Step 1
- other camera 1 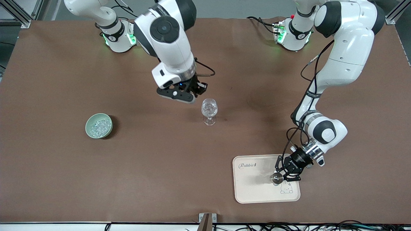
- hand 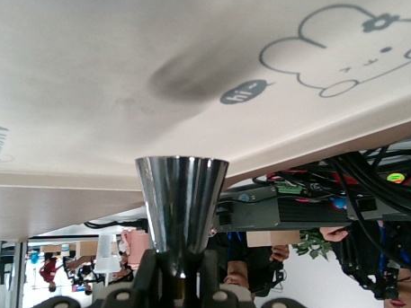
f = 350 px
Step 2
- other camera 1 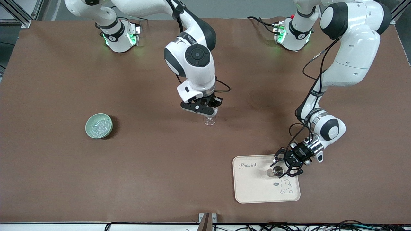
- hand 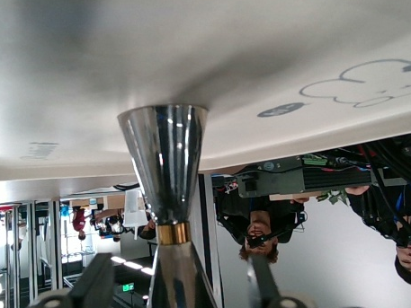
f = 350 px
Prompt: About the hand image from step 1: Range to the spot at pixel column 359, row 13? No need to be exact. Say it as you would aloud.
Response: one hundred ten millimetres

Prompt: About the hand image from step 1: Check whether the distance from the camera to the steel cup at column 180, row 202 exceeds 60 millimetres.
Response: yes

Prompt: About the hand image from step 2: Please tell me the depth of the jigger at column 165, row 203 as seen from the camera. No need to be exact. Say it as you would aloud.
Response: one hundred fifty millimetres

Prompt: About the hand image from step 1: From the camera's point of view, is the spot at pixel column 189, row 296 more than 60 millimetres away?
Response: yes

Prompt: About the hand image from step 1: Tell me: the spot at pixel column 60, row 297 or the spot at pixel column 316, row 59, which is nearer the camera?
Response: the spot at pixel column 60, row 297

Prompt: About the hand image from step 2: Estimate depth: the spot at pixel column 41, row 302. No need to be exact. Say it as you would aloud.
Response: one hundred twelve millimetres

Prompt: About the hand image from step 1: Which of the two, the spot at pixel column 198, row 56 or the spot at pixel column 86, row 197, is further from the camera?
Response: the spot at pixel column 86, row 197

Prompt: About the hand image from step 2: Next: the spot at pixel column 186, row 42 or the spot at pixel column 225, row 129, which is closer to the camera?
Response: the spot at pixel column 186, row 42

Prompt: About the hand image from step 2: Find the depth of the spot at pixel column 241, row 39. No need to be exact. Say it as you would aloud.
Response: eighty-six millimetres

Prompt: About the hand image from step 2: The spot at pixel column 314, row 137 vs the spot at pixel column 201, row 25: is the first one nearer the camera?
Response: no

